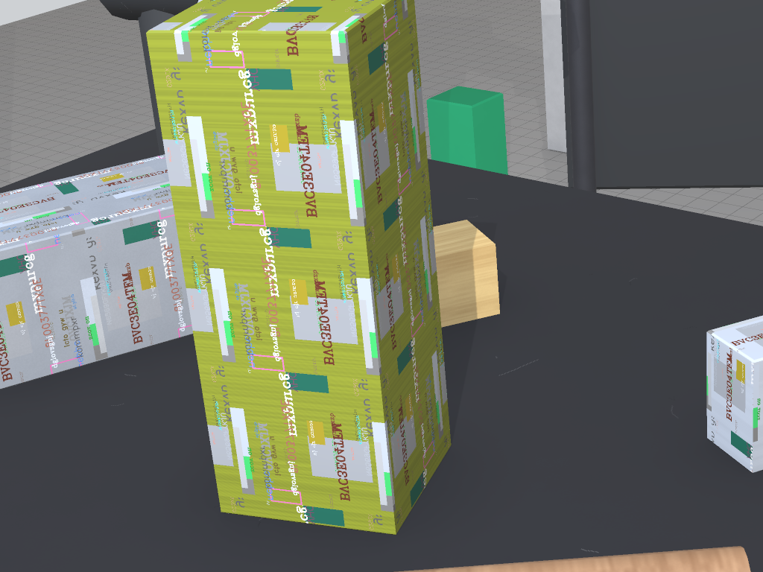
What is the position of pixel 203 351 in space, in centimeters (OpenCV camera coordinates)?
(-6.7, 2.4, 56.6)

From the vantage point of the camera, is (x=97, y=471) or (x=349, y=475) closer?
(x=349, y=475)

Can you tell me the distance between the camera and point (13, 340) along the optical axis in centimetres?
70.8

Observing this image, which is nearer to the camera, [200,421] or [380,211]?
[380,211]

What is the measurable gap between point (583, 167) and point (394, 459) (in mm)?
1283

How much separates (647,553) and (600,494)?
8.0 cm

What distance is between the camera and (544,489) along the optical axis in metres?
0.591

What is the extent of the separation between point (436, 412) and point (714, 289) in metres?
0.204

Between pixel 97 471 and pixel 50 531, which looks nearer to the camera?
pixel 50 531

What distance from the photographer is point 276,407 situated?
1.853ft

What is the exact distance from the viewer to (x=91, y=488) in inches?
24.54

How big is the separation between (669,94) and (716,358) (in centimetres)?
121.4

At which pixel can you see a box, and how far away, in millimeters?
[307, 252], 532 millimeters

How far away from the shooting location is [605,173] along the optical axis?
1818mm

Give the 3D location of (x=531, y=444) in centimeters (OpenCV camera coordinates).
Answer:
(6.2, 6.5, 62.4)

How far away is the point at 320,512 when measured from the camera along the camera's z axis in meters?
0.578

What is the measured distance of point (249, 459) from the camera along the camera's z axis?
58.0 cm

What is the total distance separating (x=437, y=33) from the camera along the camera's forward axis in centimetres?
481.6
